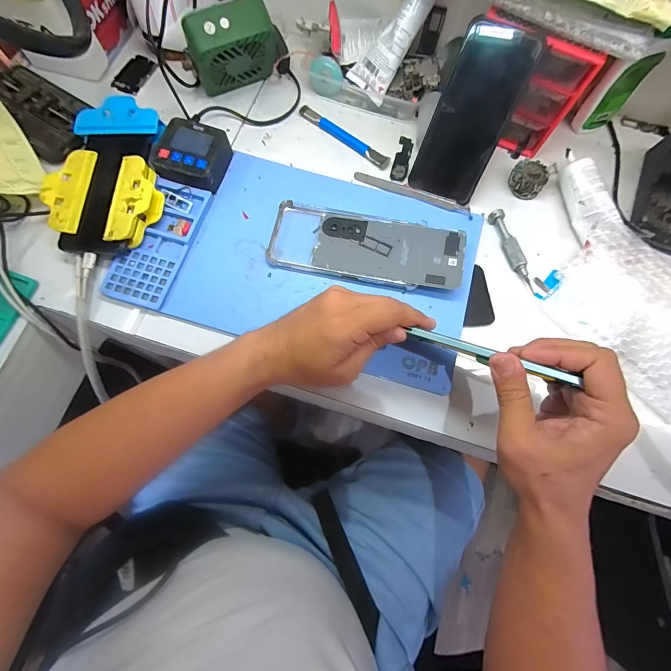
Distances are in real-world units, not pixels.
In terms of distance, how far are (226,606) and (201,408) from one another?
6.84 inches

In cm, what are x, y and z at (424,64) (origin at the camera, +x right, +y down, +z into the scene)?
(11.1, -33.9, 43.4)

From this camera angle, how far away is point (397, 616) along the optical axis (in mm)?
416

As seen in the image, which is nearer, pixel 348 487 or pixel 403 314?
pixel 403 314

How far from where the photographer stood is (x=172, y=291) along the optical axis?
373mm

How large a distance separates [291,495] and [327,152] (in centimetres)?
45.4

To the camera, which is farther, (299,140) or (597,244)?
(299,140)

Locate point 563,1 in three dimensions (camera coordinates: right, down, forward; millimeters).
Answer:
(212, -310, 321)

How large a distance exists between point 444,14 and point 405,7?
0.252ft

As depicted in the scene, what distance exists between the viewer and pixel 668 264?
1.226 feet

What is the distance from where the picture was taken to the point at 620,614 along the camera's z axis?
61.2cm

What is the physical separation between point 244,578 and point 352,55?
613 mm

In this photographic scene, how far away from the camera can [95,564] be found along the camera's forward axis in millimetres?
377

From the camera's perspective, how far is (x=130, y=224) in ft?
1.19

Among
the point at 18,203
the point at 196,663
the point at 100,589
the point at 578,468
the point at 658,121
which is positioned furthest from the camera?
the point at 658,121

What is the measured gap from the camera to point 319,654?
29.4 centimetres

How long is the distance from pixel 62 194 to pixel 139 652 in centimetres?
44.1

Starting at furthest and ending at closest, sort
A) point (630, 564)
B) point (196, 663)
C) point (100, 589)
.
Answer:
point (630, 564), point (100, 589), point (196, 663)

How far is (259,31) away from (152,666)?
610mm

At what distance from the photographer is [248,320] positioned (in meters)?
0.37

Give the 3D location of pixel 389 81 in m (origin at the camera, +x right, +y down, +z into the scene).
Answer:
(0.067, -0.316, 0.431)

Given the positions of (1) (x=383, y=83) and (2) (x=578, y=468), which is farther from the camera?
(1) (x=383, y=83)

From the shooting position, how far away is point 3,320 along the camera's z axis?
0.38m
